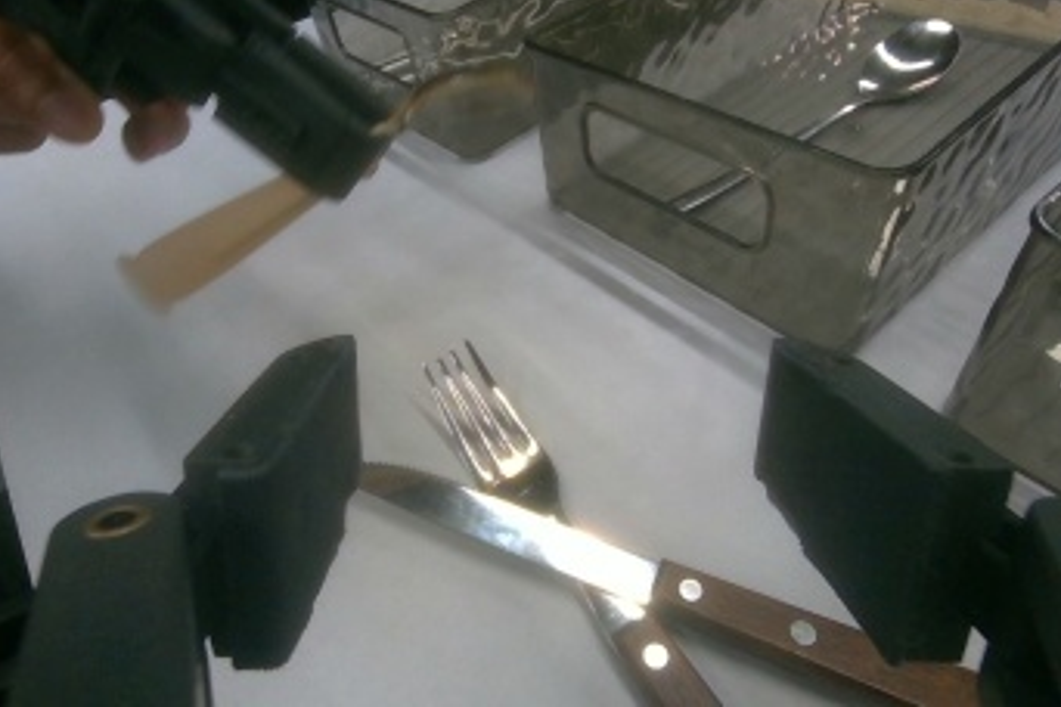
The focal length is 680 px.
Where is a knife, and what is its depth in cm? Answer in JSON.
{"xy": [811, 643], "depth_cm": 16.0}
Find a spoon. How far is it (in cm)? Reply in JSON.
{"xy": [913, 57], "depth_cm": 31.6}
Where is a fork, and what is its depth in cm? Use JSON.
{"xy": [497, 448], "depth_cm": 22.5}
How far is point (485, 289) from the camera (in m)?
0.28
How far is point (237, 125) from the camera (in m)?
0.18
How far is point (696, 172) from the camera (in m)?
0.31
